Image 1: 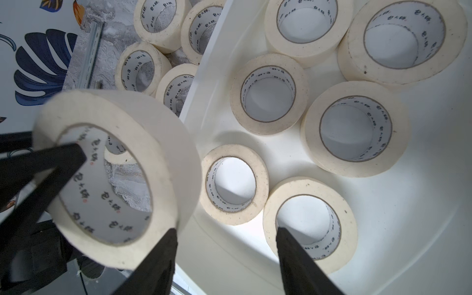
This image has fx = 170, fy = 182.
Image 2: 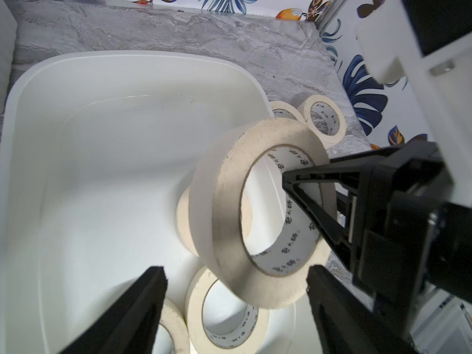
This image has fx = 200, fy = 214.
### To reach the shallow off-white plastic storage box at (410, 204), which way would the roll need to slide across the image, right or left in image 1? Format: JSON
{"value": "right"}

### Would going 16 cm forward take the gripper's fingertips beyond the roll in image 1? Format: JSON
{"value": true}

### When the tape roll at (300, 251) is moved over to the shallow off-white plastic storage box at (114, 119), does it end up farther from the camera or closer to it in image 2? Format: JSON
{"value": "farther"}

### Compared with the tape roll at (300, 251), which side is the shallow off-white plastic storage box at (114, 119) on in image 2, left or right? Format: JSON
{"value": "left"}

